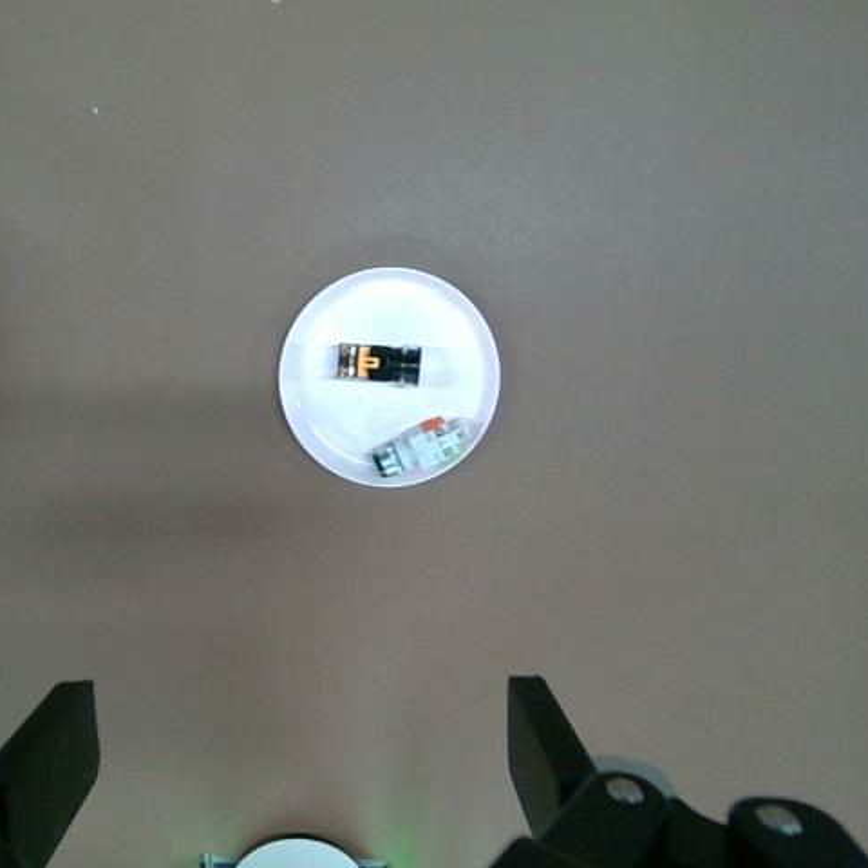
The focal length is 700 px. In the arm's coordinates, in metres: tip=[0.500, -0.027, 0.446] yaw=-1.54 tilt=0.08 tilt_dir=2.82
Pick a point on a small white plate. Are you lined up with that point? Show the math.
Small white plate: pixel (328, 407)
Going straight down, the gripper lands at: (343, 409)
Error right in the picture ≈ -0.013 m
Error up in the picture ≈ 0.001 m
Picture right, in the arm's axes = (cos(yaw), sin(yaw)) = (cos(-1.54), sin(-1.54)) = (0.031, -1.000)
Picture up, in the arm's axes = (-sin(yaw), cos(yaw)) = (1.000, 0.031)
Move = error right · picture right + error up · picture up = -0.013 · (0.031, -1.000) + 0.001 · (1.000, 0.031) = (0.001, 0.013) m
Target = tip + move = (0.500, -0.027) + (0.001, 0.013) = (0.501, -0.014) m
Length of the move = √(0.001² + 0.013²) = 0.013 m
Lined up (within 0.02 m)? 0.013 < 0.02, so yes
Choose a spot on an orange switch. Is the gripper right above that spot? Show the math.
Orange switch: pixel (378, 362)
Going straight down, the gripper lands at: (343, 409)
Error right in the picture ≈ 0.030 m
Error up in the picture ≈ 0.042 m
Picture right, in the arm's axes = (cos(yaw), sin(yaw)) = (cos(-1.54), sin(-1.54)) = (0.031, -1.000)
Picture up, in the arm's axes = (-sin(yaw), cos(yaw)) = (1.000, 0.031)
Move = error right · picture right + error up · picture up = 0.030 · (0.031, -1.000) + 0.042 · (1.000, 0.031) = (0.043, -0.029) m
Target = tip + move = (0.500, -0.027) + (0.043, -0.029) = (0.543, -0.056) m
Length of the move = √(0.043² + (-0.029)²) = 0.052 m
Lined up (within 0.02 m)? 0.052 ≥ 0.02, so no
